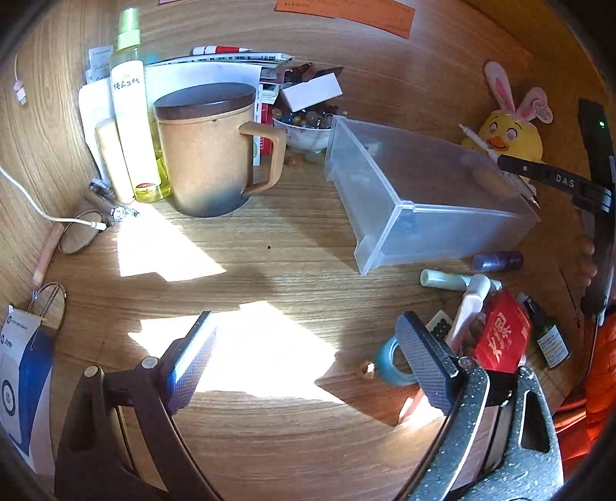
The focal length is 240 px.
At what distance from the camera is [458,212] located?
0.154 meters

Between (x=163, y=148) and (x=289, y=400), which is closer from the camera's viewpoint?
(x=289, y=400)

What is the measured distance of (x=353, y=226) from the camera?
0.691 ft

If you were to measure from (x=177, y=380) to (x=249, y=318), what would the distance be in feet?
0.323

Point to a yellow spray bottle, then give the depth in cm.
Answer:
(133, 116), 14.4 cm

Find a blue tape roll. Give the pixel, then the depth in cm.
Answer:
[389,362], 13.4 cm

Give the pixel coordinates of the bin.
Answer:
(424, 200)

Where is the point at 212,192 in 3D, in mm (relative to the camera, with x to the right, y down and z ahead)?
(-83, -49, 189)

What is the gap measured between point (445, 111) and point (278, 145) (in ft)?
1.263

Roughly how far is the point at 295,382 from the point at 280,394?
0.042 ft

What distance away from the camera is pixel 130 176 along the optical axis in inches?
7.51

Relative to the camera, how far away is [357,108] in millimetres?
339

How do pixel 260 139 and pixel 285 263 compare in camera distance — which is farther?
pixel 260 139

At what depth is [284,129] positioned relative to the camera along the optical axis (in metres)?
0.273

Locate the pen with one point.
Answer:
(477, 141)

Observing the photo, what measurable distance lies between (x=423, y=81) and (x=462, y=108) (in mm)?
113

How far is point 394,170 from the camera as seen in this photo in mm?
307

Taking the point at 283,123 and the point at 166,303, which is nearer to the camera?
the point at 166,303

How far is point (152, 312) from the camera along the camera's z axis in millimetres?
147

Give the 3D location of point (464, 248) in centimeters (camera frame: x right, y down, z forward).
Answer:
(16.3, 0.0, 20.9)

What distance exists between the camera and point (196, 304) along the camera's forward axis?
159 mm

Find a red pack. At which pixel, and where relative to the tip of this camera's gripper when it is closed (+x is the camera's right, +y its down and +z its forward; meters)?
[501,335], offset (0.157, 0.036, 0.003)

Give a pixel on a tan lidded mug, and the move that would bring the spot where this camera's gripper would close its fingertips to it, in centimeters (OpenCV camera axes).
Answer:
(210,150), offset (-7.5, -11.0, 2.9)
